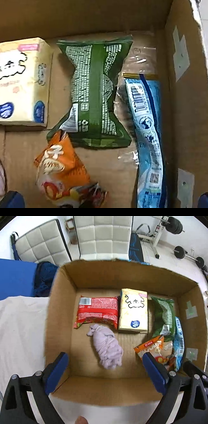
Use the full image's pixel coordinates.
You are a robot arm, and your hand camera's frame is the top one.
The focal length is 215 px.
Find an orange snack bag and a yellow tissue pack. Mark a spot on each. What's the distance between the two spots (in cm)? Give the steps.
Orange snack bag: pixel (65, 175), depth ~ 18.4 cm
Yellow tissue pack: pixel (20, 83), depth ~ 19.8 cm
Gap across the image ~ 10.1 cm
Depth gap = 19.8 - 18.4 = 1.4 cm
Distance = sqrt(gap across the image**2 + depth gap**2) = sqrt(10.1**2 + 1.4**2) = 10.2 cm
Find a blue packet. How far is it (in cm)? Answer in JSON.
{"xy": [148, 147], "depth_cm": 19.9}
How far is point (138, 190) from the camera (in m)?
0.202
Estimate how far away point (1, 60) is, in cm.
20.1
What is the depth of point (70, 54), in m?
0.192
